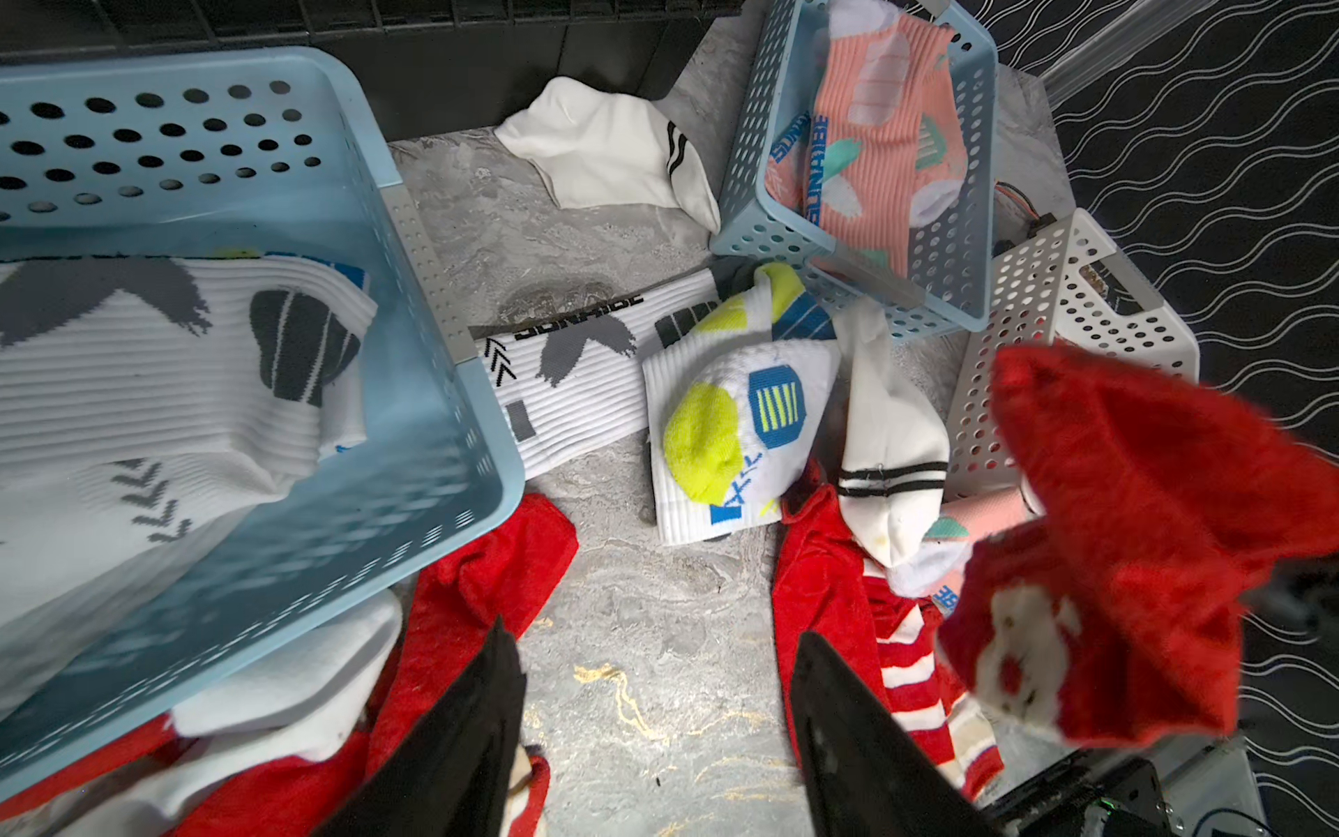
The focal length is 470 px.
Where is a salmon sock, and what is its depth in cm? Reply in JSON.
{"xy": [886, 54], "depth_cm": 35.7}
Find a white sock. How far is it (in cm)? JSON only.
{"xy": [607, 149], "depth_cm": 33.6}
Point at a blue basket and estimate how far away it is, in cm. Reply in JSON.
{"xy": [420, 489], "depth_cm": 25.6}
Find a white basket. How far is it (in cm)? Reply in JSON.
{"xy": [1048, 306], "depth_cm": 39.8}
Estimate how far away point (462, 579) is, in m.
0.243
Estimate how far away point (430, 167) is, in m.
0.295
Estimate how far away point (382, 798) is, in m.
0.058
